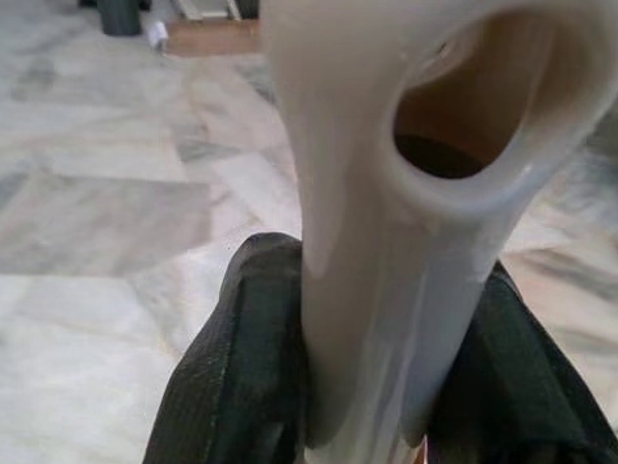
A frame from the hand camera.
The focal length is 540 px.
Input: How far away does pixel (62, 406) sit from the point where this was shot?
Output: 0.829 m.
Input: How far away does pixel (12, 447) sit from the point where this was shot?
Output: 0.787 m.
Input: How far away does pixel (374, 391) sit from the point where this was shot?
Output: 0.067 m.
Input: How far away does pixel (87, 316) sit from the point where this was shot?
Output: 0.942 m.
